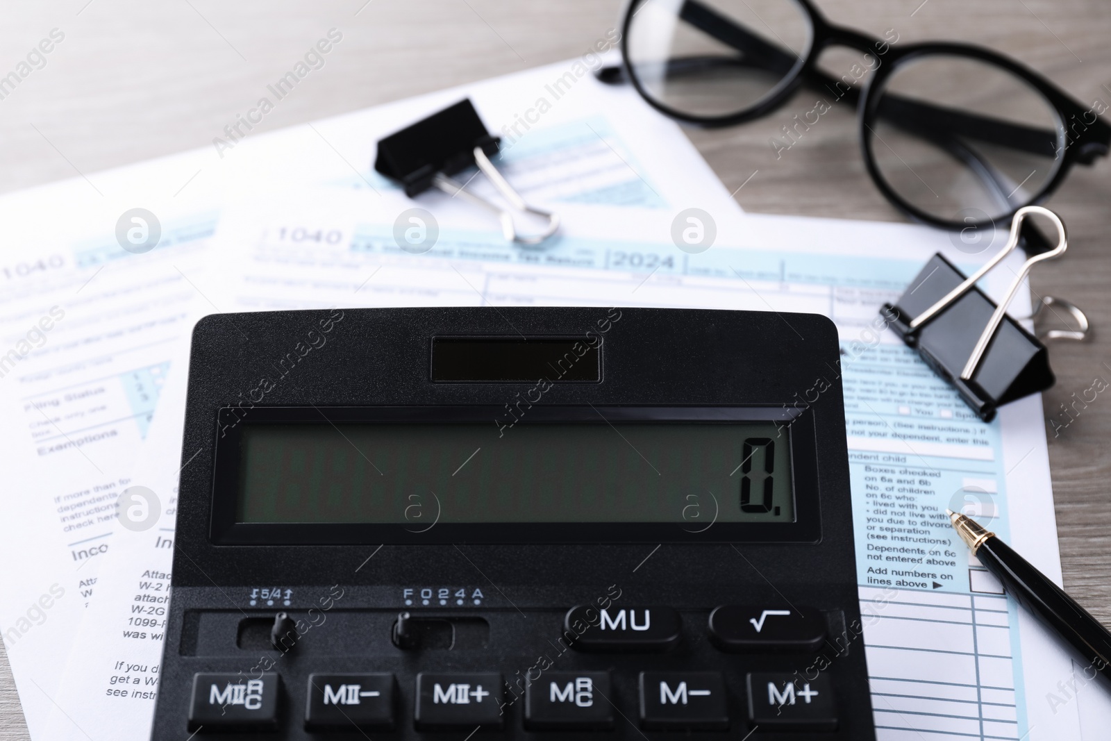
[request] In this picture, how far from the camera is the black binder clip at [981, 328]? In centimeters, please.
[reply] Around 31.9 cm.
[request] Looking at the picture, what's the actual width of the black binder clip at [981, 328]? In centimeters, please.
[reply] My estimate is 4.1 cm.
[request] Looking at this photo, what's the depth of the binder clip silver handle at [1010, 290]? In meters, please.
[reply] Its depth is about 0.317 m.
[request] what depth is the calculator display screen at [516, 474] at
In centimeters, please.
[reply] About 26.4 cm from the camera.
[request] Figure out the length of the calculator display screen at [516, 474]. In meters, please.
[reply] I'd put the calculator display screen at [516, 474] at 0.108 m.
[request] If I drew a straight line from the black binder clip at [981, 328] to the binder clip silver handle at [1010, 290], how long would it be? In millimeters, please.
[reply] Best guess: 11 mm.
